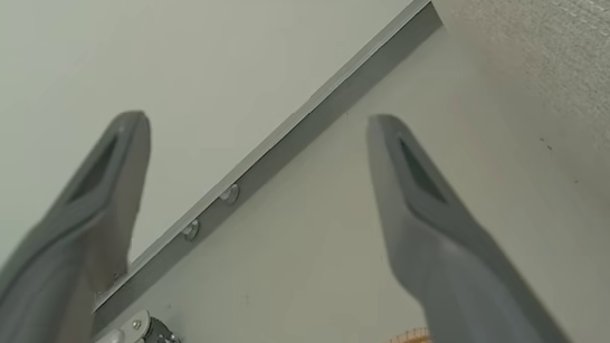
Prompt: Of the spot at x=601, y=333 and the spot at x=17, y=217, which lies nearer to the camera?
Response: Checking the spot at x=601, y=333 against the spot at x=17, y=217, the one with less depth is the spot at x=601, y=333.

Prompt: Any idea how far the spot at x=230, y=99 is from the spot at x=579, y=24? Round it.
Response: From the spot at x=230, y=99 to the spot at x=579, y=24 it is 62 centimeters.

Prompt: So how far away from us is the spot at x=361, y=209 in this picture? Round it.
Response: The z-distance from the camera to the spot at x=361, y=209 is 76 centimeters.

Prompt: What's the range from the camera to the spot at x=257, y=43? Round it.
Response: The spot at x=257, y=43 sits 78 centimeters from the camera.

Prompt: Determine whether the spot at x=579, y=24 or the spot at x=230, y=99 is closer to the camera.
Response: Of the spot at x=579, y=24 and the spot at x=230, y=99, the camera is closer to the spot at x=579, y=24.

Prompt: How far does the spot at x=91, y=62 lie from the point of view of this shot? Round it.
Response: The spot at x=91, y=62 appears at a camera distance of 74 centimeters.

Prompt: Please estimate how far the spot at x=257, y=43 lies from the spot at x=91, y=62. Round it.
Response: A straight line from the spot at x=257, y=43 to the spot at x=91, y=62 would be 23 centimeters long.

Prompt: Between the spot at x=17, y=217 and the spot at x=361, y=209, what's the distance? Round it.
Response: As the crow flies, the spot at x=17, y=217 to the spot at x=361, y=209 is 55 centimeters.

